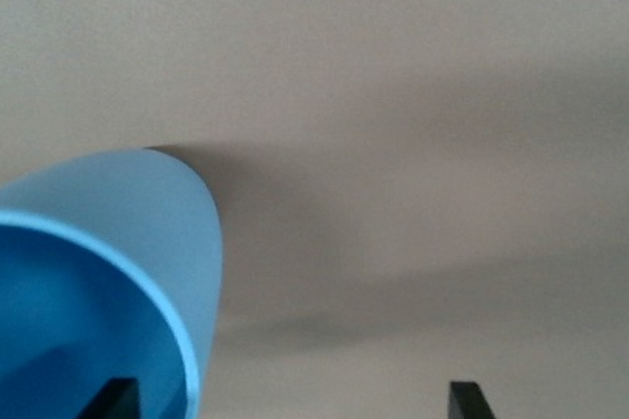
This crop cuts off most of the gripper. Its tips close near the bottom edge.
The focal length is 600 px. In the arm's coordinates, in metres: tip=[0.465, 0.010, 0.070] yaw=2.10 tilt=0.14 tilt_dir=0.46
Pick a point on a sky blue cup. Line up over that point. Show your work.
Sky blue cup: at (73, 278)
Going straight down, the gripper lands at: (311, 283)
Error right in the picture ≈ -0.085 m
Error up in the picture ≈ 0.013 m
Picture right, in the arm's axes = (cos(yaw), sin(yaw)) = (cos(2.10), sin(2.10)) = (-0.505, 0.863)
Picture up, in the arm's axes = (-sin(yaw), cos(yaw)) = (-0.863, -0.505)
Move = error right × picture right + error up × picture up = -0.085 × (-0.505, 0.863) + 0.013 × (-0.863, -0.505) = (0.032, -0.080) m
New position = tip + move = (0.465, 0.010) + (0.032, -0.080) = (0.497, -0.070) m
Length of the move = √(0.032² + (-0.080)²) = 0.086 m
Lined up before moving (within 0.02 m)? 0.086 ≥ 0.02, so no
